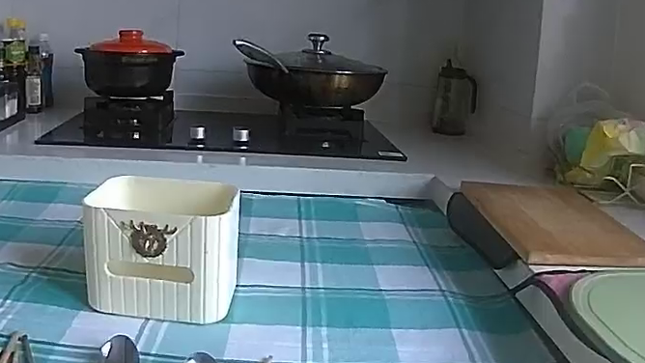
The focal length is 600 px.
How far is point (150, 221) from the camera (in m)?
0.60
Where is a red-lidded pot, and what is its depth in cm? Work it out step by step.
Position in the image: (126, 64)
Edge pixels: (83, 63), (174, 63)
Span in pixels = 174 - 83 = 91 px
Physical span ≈ 20.6 cm
Depth = focal length * physical span / span in pixels = 600 * 20.6 / 91 = 135.8 cm
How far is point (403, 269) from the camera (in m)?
0.80
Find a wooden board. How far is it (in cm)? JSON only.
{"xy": [549, 225], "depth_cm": 77.1}
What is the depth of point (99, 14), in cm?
151.9
